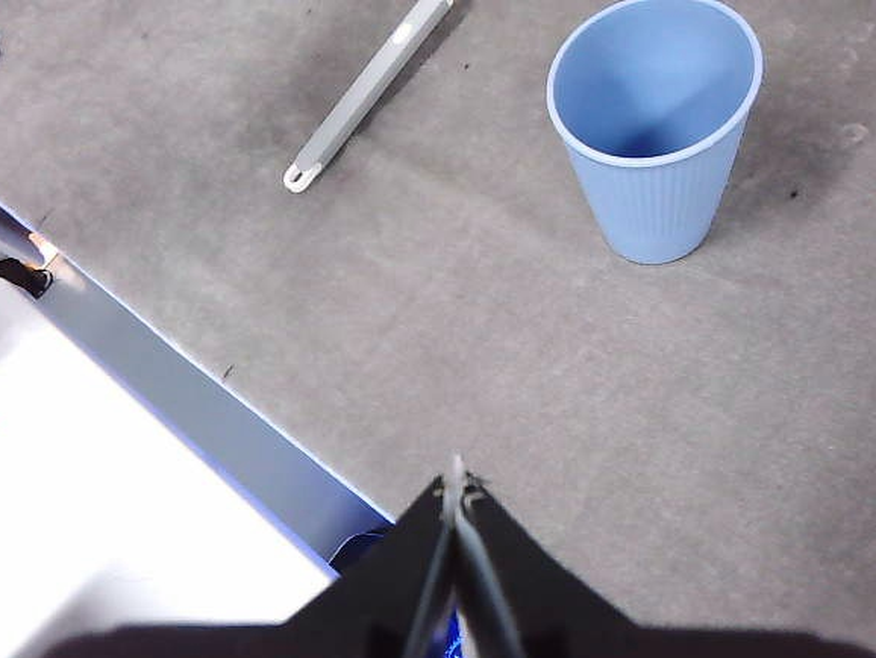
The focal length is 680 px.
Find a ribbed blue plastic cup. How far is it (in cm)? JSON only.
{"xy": [653, 82], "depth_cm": 30.8}
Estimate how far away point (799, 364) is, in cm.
32.1
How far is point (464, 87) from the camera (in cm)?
43.7
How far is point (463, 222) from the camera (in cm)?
40.3
